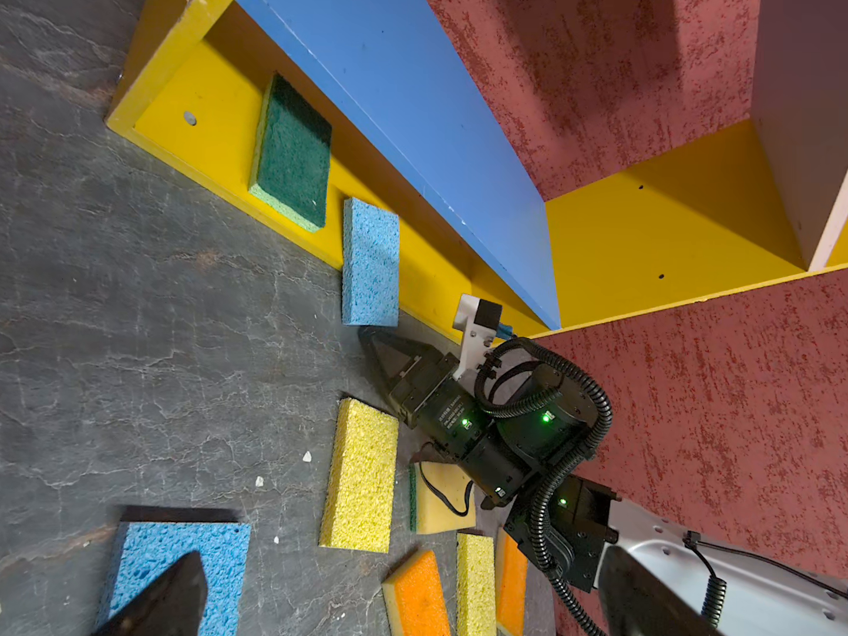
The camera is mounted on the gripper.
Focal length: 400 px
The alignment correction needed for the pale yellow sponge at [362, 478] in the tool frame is 3.4 cm left and 17.7 cm down.
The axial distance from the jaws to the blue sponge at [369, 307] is 32.5 cm.
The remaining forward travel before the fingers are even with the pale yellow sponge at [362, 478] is 21.3 cm.
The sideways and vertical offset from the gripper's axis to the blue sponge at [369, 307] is 3.0 cm left and 6.5 cm down.
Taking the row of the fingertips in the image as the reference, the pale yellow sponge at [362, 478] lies above it.
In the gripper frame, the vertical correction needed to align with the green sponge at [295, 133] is 8.7 cm up.
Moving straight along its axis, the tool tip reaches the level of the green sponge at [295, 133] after 33.9 cm.
